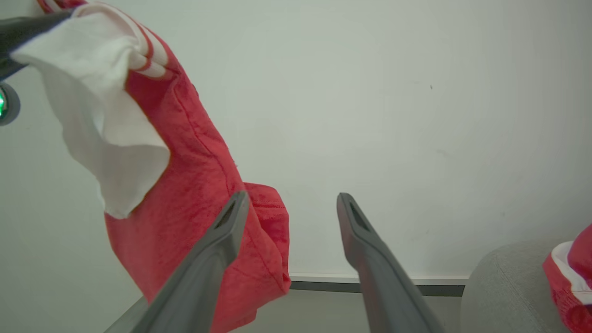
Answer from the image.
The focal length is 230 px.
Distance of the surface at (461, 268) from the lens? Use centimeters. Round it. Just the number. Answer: 63
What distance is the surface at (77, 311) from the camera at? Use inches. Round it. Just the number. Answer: 25
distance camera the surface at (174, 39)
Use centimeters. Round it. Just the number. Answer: 64
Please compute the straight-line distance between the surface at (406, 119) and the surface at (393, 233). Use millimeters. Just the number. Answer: 324
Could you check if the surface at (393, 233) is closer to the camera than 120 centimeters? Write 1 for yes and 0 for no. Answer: 1
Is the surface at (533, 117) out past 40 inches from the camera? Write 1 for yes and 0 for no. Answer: 0
